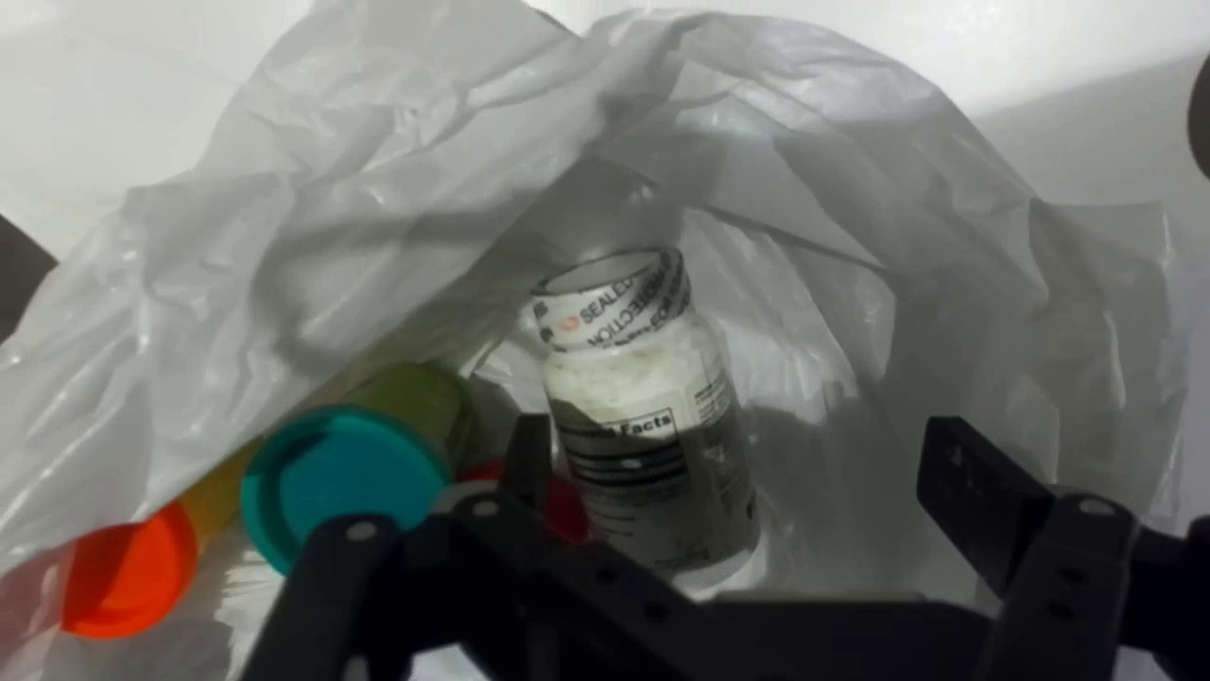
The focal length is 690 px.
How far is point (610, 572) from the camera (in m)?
0.092
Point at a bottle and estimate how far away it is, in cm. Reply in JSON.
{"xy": [642, 425], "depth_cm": 16.2}
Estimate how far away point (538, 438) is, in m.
0.142
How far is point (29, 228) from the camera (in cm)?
20.3
